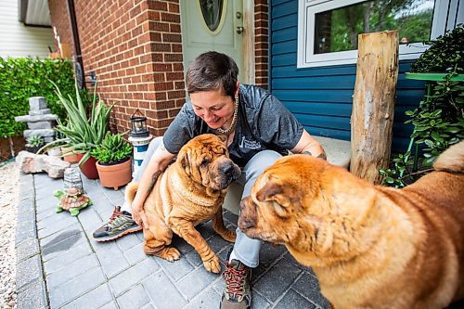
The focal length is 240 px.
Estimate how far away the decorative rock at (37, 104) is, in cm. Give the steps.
Endpoints: (28, 103), (46, 103)
Physical size: about 36.8 cm
Apparent size = 46 - 28 = 18 px
Distance from the camera = focal length * physical size / apparent size = 240 * 36.8 / 18 = 490.7 cm
